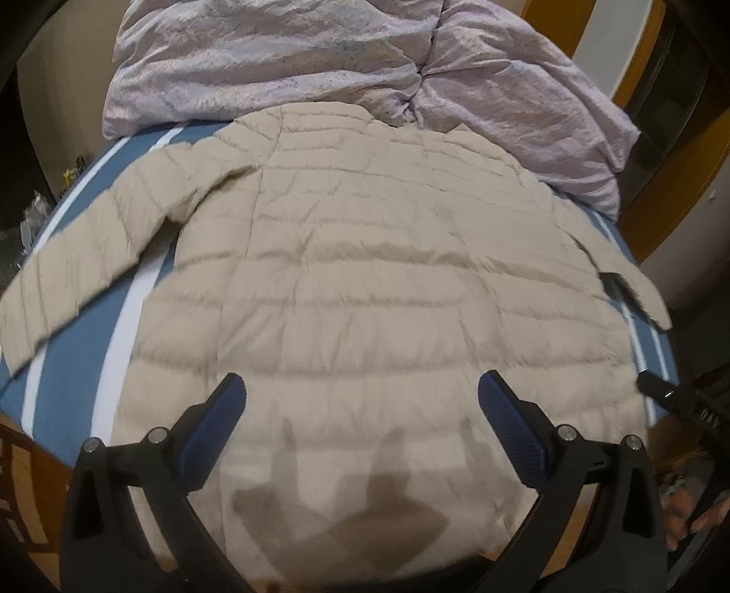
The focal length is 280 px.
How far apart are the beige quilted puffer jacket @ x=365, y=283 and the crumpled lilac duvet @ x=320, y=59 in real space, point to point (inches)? 15.7 inches or so.
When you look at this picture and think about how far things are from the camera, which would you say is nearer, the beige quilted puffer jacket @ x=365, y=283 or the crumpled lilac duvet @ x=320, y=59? Looks like the beige quilted puffer jacket.
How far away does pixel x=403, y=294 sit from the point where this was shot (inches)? 7.9 inches, roughly.
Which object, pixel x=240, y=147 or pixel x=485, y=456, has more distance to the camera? pixel x=240, y=147
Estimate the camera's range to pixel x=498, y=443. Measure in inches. It's roughly 5.8 inches from the lens.
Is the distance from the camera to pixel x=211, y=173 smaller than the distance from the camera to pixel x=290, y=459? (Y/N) N
